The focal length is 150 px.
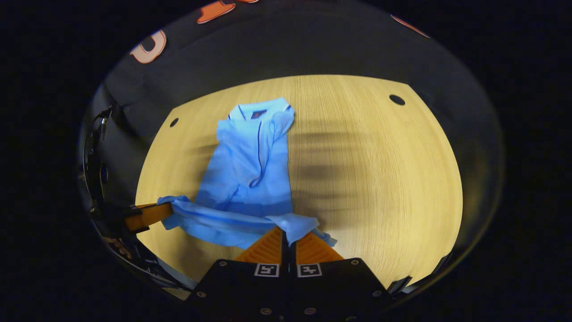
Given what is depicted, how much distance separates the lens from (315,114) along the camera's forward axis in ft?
1.05

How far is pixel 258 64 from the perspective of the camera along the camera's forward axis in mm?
358

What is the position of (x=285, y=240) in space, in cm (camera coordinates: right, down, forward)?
(-0.1, 7.7, 11.1)

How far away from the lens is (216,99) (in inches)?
18.10

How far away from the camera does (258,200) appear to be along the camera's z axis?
0.792 feet

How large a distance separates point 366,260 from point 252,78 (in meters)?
0.67

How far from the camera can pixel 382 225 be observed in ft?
0.60

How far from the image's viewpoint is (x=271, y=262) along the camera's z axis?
7.8 centimetres

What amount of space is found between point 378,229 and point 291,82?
0.51m

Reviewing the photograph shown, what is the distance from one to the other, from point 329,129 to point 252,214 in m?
0.25

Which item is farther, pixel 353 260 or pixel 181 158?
pixel 181 158

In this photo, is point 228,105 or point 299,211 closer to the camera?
point 299,211

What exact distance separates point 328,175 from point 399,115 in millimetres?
289

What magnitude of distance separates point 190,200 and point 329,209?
0.31 m

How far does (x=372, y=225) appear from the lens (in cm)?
18.7

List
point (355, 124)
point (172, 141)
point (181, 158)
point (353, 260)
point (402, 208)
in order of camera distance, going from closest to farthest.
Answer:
1. point (353, 260)
2. point (402, 208)
3. point (355, 124)
4. point (181, 158)
5. point (172, 141)

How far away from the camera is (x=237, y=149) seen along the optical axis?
0.943ft

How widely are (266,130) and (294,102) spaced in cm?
14.5

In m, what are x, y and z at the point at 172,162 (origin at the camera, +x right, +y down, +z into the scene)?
(-0.374, -0.010, 0.358)

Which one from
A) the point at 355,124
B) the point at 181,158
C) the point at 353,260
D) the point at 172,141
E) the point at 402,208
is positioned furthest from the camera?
the point at 172,141

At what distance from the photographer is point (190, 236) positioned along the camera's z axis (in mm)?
229

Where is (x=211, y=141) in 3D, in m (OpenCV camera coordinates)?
(-0.206, -0.072, 0.349)

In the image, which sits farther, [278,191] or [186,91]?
[186,91]
